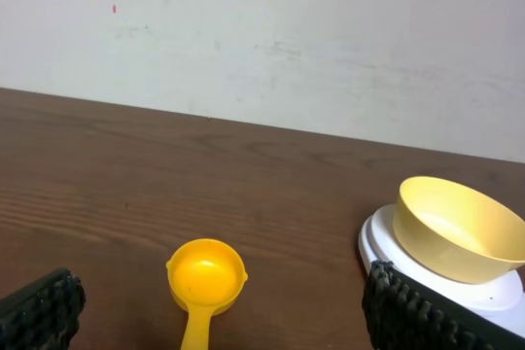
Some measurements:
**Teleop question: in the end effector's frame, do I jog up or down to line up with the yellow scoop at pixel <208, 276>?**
down

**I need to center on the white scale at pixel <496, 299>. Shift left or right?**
right

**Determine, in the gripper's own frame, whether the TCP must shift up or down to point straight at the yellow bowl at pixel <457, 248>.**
down

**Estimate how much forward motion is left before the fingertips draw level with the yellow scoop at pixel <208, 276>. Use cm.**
~14.3 cm

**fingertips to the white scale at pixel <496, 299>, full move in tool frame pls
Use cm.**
24.1 cm right; 14.8 cm down; 13.0 cm forward

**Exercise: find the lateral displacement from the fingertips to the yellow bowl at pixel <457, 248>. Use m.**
0.192 m right

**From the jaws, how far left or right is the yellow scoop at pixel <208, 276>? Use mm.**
14 mm left

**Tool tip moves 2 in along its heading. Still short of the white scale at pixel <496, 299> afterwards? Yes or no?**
yes

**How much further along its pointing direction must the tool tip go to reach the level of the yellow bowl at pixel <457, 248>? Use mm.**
~135 mm

